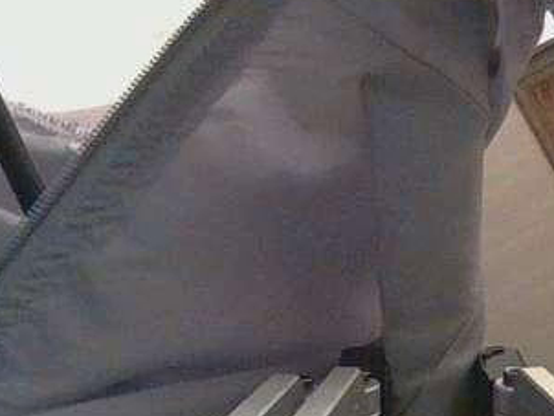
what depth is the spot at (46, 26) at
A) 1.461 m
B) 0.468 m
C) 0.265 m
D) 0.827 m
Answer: D) 0.827 m
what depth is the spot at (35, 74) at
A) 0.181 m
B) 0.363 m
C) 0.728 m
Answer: C) 0.728 m
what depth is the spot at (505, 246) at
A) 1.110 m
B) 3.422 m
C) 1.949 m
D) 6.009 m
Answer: B) 3.422 m
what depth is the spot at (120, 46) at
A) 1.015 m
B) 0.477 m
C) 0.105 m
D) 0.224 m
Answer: A) 1.015 m
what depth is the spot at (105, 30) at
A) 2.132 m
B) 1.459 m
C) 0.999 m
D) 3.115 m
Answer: C) 0.999 m
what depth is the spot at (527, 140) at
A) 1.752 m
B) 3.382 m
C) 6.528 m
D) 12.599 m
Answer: B) 3.382 m
